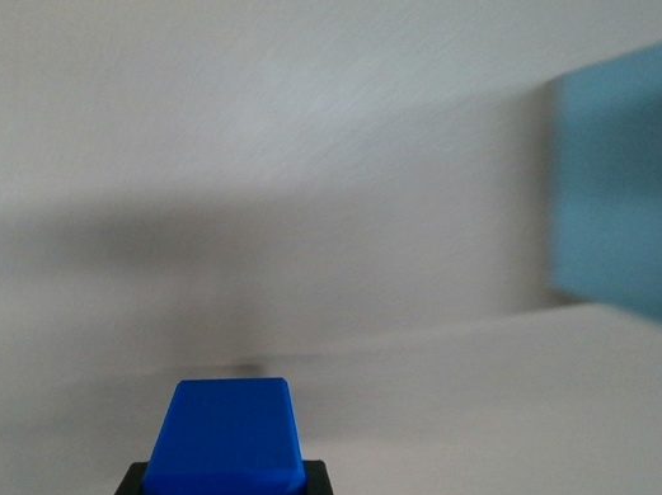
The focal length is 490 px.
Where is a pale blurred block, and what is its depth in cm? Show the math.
Pixel: (611, 196)
Opposite edges: (606, 61), (606, 302)
Apparent size = 302 − 61 = 241 px
Actual size ≈ 8.5 cm
Distance = focal length × actual size ÷ apparent size = 490 × 8.5 ÷ 241 = 17.3 cm
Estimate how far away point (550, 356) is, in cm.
22.9
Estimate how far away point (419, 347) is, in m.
0.226
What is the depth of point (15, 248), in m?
0.211
